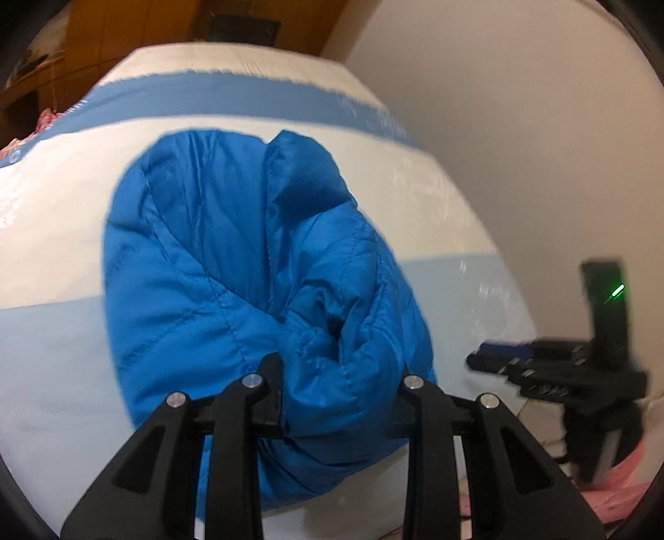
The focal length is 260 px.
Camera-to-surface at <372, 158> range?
504 mm.

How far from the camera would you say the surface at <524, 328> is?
446 mm.

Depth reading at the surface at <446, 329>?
338 mm.

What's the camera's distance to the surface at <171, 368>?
134 mm.

